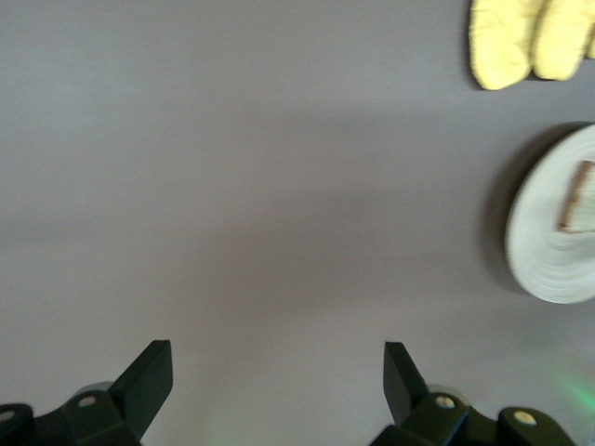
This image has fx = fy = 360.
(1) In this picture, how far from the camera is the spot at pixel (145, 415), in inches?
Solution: about 4.9 in
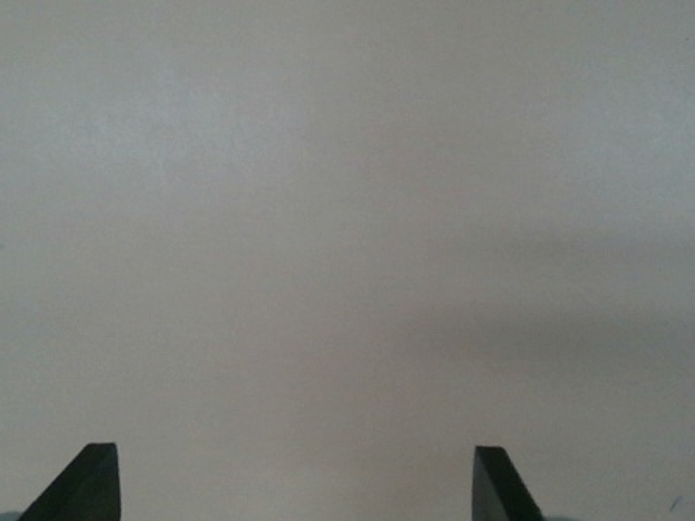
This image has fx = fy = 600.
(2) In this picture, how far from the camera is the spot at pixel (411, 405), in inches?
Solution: about 24.7 in
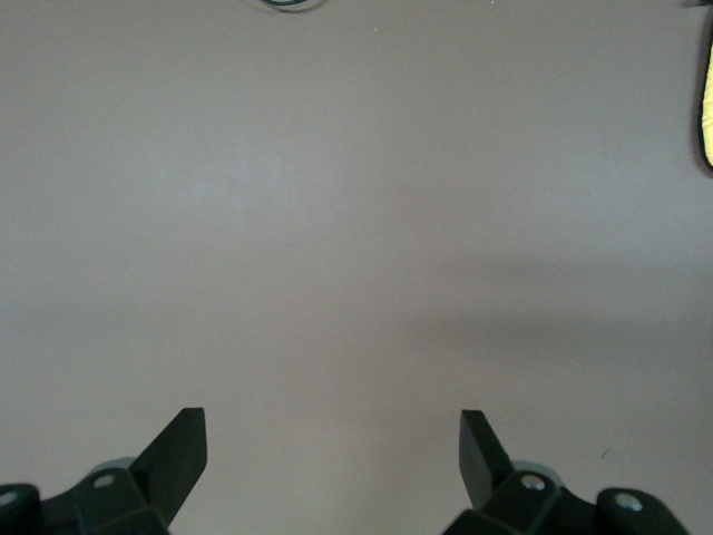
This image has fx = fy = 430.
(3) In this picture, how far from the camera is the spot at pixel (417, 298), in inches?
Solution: about 24.1 in
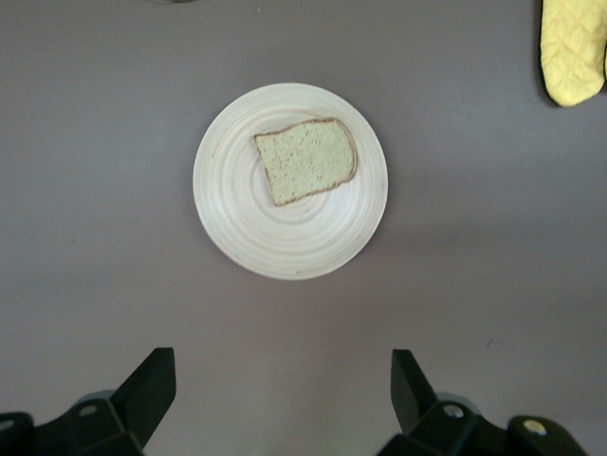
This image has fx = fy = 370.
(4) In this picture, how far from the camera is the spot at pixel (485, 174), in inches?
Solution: about 23.9 in
